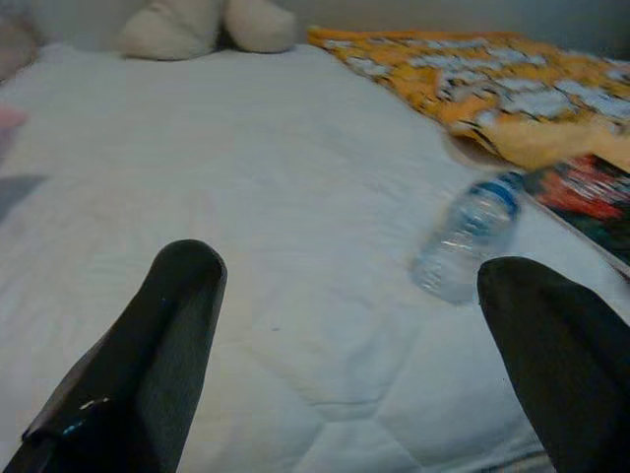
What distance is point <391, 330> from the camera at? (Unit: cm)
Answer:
32.0
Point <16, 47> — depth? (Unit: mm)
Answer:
959
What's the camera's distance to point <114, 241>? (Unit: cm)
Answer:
39.9
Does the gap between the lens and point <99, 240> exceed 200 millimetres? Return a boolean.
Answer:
True
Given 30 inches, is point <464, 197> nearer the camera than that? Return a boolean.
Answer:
True
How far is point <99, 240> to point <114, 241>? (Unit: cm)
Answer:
1.5
